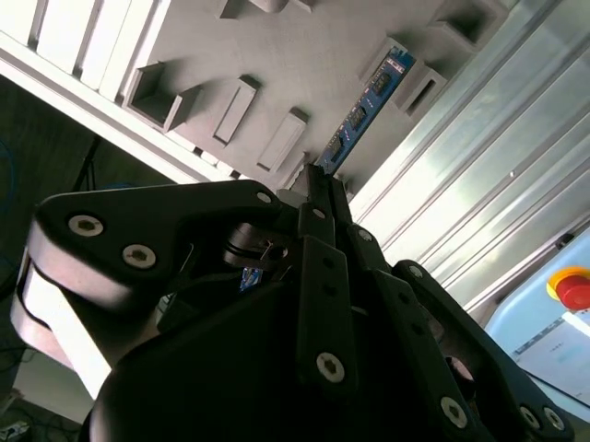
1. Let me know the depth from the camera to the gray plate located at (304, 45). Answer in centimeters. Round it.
Roughly 27cm from the viewpoint.
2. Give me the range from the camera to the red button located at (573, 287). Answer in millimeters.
Its depth is about 300mm.
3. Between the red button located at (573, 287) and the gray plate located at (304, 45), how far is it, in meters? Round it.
roughly 0.29m
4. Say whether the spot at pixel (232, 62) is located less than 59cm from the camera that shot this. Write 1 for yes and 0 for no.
1
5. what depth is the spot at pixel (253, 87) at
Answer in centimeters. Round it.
Estimated at 28cm.
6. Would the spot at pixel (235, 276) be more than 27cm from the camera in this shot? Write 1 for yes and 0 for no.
0
